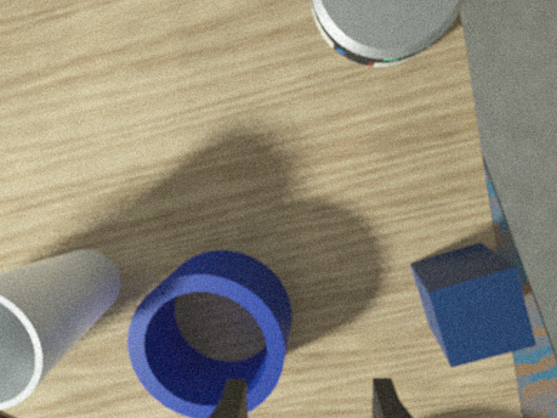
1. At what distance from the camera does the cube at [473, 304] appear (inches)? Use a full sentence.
From the lens, the cube at [473, 304] is about 8.2 inches away.
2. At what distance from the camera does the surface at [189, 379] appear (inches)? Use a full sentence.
From the lens, the surface at [189, 379] is about 10.3 inches away.
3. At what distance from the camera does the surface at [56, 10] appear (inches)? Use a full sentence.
From the lens, the surface at [56, 10] is about 10.0 inches away.
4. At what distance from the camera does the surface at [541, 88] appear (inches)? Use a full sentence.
From the lens, the surface at [541, 88] is about 39.5 inches away.
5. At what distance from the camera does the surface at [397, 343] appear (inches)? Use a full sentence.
From the lens, the surface at [397, 343] is about 10.6 inches away.
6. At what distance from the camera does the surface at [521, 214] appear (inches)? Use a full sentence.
From the lens, the surface at [521, 214] is about 42.3 inches away.
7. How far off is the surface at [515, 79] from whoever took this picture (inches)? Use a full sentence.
The distance from the camera to the surface at [515, 79] is 39.7 inches.
